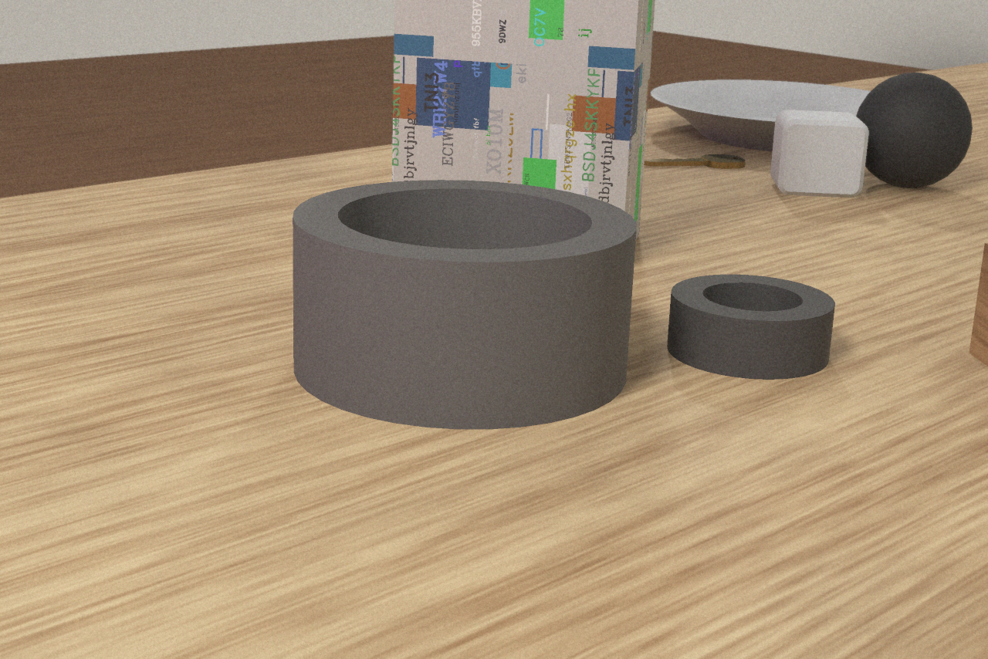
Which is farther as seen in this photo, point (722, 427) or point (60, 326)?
point (60, 326)

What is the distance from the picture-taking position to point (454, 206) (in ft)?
1.57

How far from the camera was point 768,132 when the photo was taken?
79.8cm

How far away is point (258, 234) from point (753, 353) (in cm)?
23.5

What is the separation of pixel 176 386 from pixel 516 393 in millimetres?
102

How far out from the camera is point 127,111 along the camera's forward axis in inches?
168.61

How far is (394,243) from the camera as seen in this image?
0.41 meters

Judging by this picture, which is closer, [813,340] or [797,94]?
[813,340]

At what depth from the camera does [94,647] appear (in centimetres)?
29.1

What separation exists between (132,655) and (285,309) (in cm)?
23.0

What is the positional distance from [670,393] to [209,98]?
4.28m

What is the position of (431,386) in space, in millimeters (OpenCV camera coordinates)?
(-17, 16, 404)

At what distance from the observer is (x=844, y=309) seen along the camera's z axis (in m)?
0.53

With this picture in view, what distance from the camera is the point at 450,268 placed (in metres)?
0.39

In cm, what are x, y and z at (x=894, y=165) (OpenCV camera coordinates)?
(19.4, -7.9, 71.5)

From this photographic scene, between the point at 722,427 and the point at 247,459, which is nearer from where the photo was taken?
the point at 247,459

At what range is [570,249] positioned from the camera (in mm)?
409
